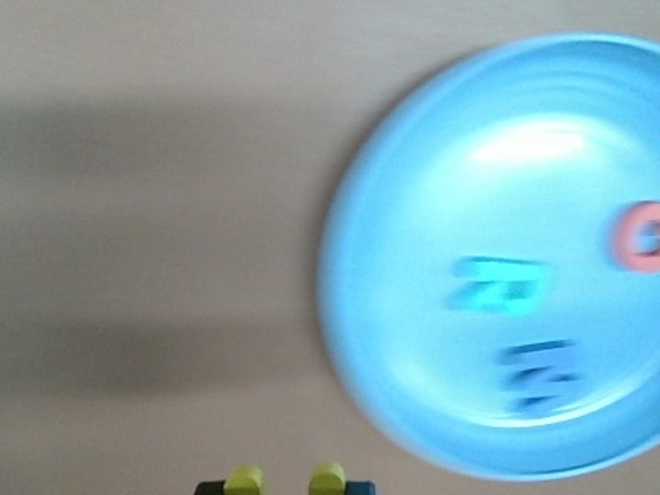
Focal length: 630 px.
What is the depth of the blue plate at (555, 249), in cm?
28.2
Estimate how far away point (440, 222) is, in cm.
27.2
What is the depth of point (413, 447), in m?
0.311
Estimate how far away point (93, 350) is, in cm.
28.5
